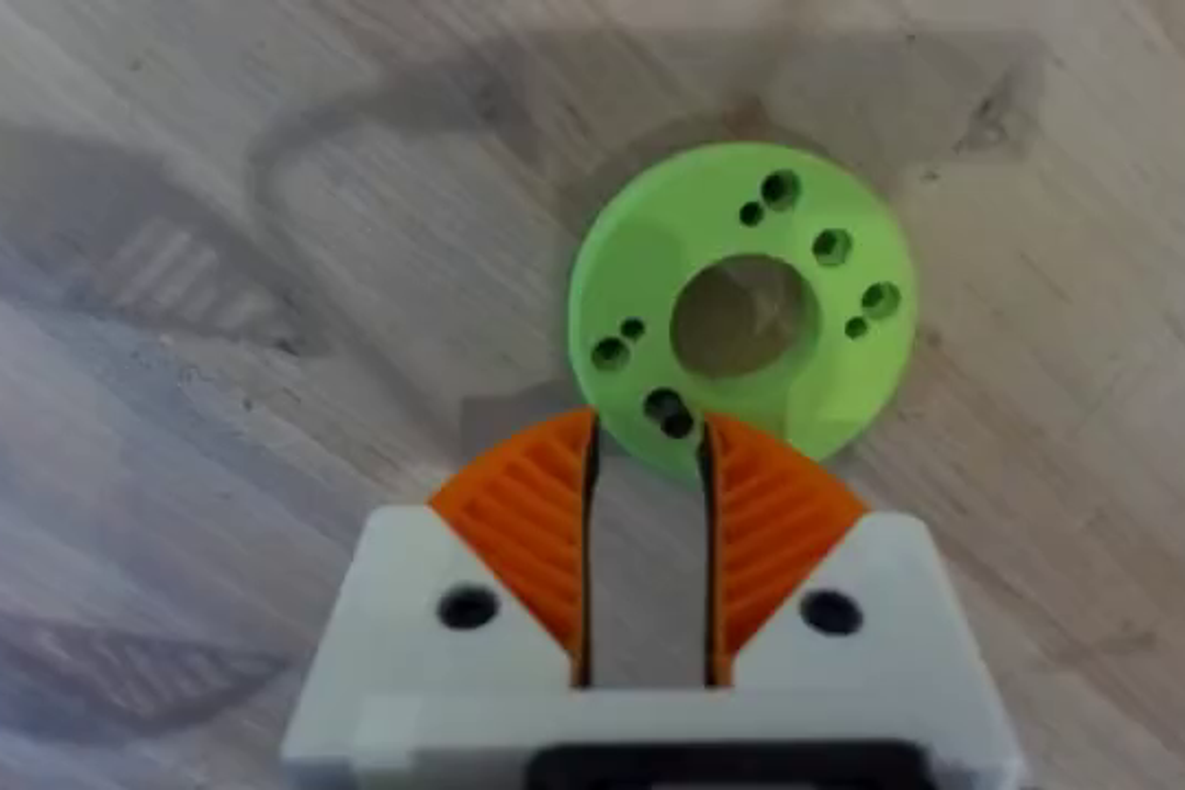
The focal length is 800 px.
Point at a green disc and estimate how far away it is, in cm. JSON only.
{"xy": [736, 198], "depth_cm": 19.1}
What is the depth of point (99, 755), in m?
0.256
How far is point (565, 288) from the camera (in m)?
0.216
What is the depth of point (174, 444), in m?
0.224
